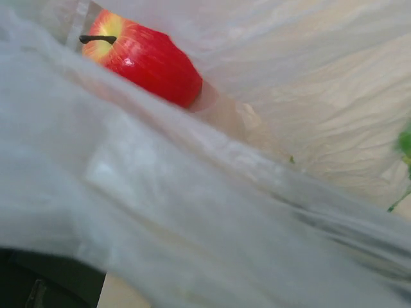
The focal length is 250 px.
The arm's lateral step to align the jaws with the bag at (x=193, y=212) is 0.3 centimeters left.
